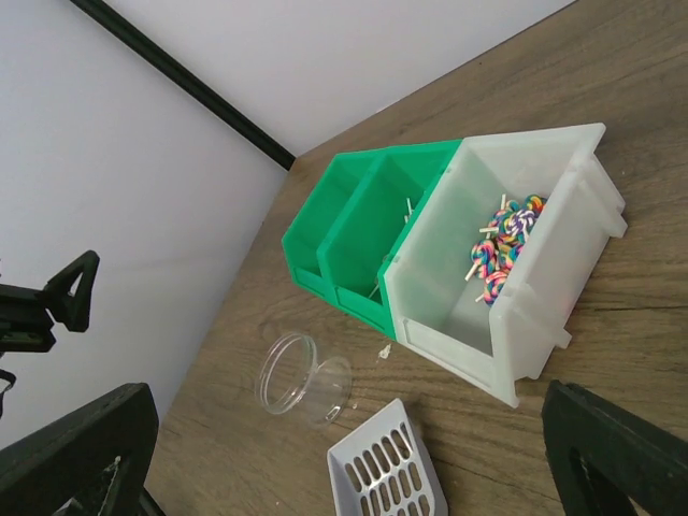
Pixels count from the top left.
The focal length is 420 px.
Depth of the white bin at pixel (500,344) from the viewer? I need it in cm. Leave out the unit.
25.2

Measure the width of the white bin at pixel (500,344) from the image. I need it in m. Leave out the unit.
0.132

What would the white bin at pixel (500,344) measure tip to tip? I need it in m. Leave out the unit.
0.189

